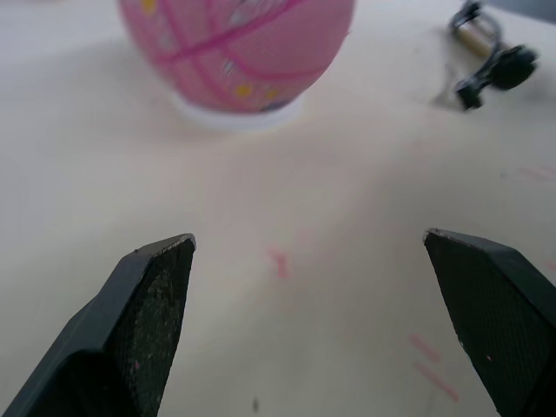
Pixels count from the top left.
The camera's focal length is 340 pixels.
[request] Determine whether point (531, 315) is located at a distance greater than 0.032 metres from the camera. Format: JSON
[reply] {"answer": true}
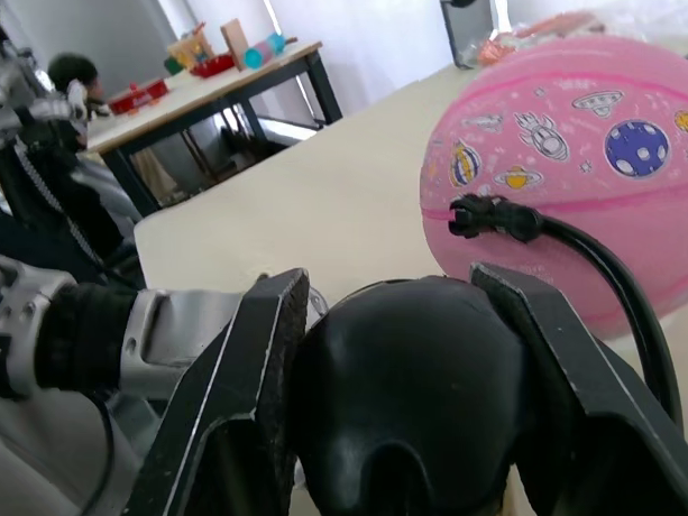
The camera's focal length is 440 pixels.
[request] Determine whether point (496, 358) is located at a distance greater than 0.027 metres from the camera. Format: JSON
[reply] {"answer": true}
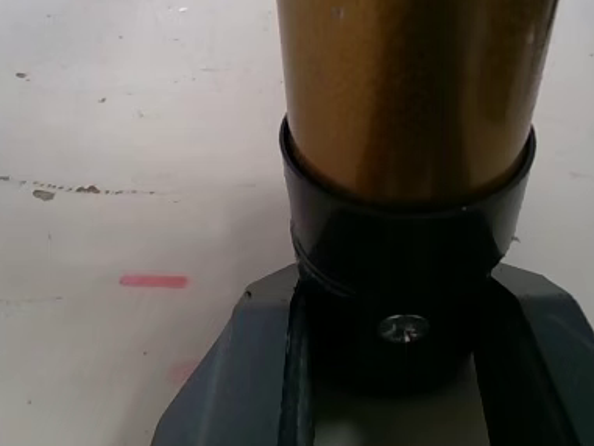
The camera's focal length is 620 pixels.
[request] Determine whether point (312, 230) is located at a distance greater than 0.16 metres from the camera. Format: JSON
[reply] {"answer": false}
